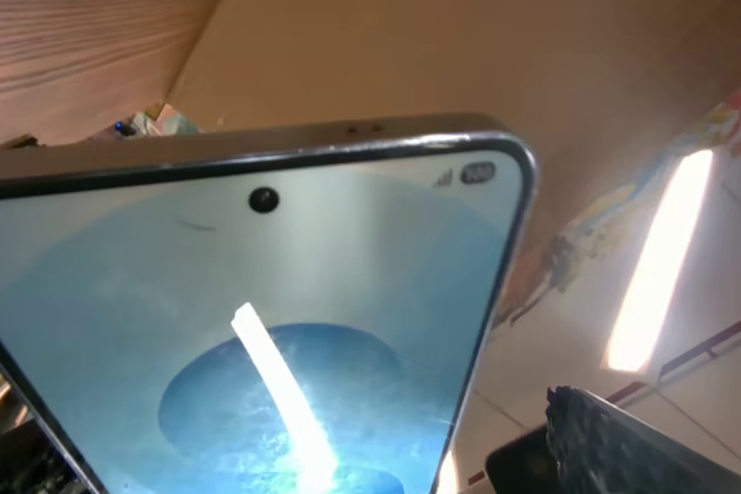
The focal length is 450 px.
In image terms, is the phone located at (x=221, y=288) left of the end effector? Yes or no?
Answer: Yes
